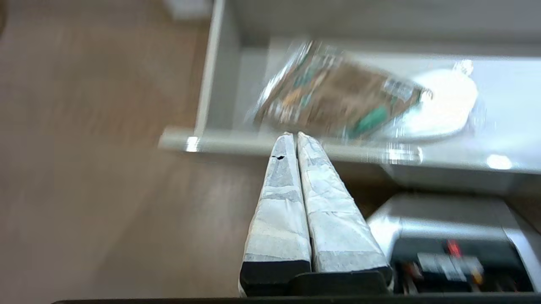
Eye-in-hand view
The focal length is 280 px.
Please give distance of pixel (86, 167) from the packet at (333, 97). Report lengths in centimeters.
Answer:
104.8 cm
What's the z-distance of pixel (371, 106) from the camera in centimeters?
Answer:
48.5 cm
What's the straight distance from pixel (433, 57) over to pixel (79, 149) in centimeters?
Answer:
126.1 cm
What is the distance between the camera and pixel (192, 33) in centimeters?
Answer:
117.5 cm
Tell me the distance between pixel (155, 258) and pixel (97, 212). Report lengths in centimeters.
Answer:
30.0 cm
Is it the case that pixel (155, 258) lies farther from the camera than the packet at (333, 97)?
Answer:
yes
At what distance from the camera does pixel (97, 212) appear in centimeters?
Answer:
105.8 cm
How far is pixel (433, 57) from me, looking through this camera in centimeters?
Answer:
58.9 cm
